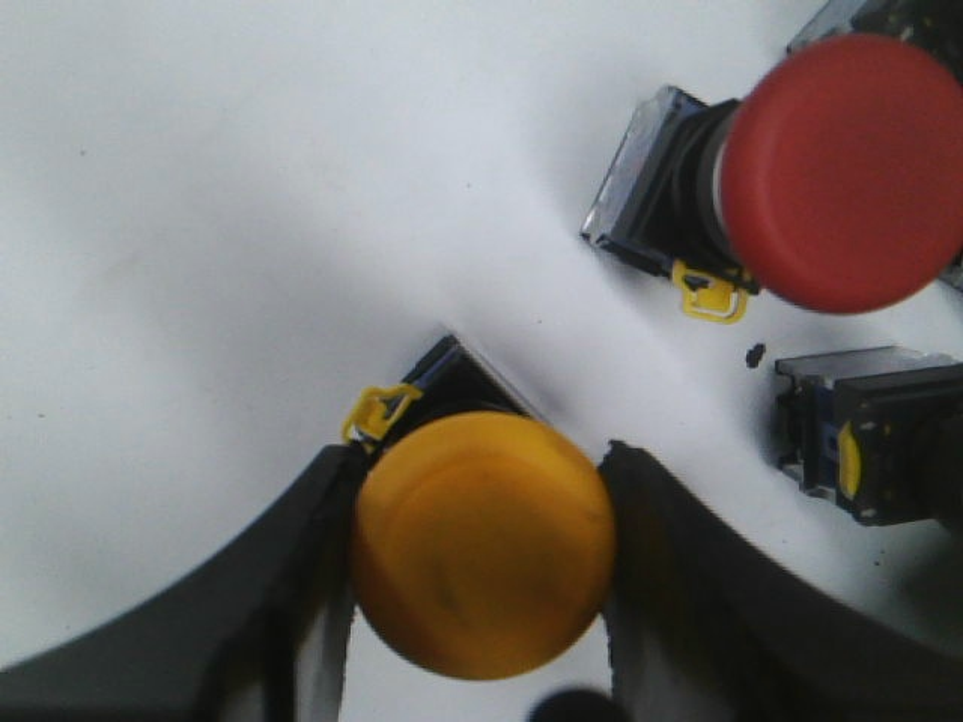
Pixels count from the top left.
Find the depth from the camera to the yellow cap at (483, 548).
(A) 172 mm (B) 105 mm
B
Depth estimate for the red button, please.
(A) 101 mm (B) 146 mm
A
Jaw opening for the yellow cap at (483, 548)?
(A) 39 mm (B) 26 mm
A
